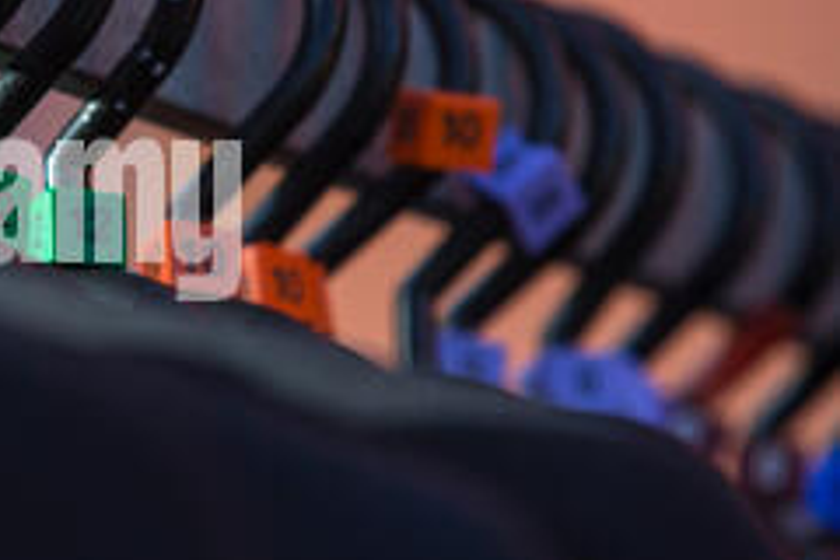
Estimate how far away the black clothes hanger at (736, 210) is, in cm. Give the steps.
Edges: (693, 64), (646, 360)
Real span ≈ 5.7 cm
Span in the image = √((693 - 646)² + (360 - 64)²) = 300 px
Focal length ≈ 4900 px
Depth = focal length × real span / span in the image = 4900 × 5.7 / 300 = 93.1 cm
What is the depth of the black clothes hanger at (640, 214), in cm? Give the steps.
Edges: (590, 13), (574, 344)
Real span ≈ 6.0 cm
Span in the image = √((590 - 574)² + (344 - 13)²) = 331 px
Depth = focal length × real span / span in the image = 4900 × 6.0 / 331 = 88.8 cm
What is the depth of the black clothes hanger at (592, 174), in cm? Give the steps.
Edges: (570, 19), (472, 332)
Real span ≈ 5.8 cm
Span in the image = √((570 - 472)² + (332 - 19)²) = 328 px
Depth = focal length × real span / span in the image = 4900 × 5.8 / 328 = 86.6 cm
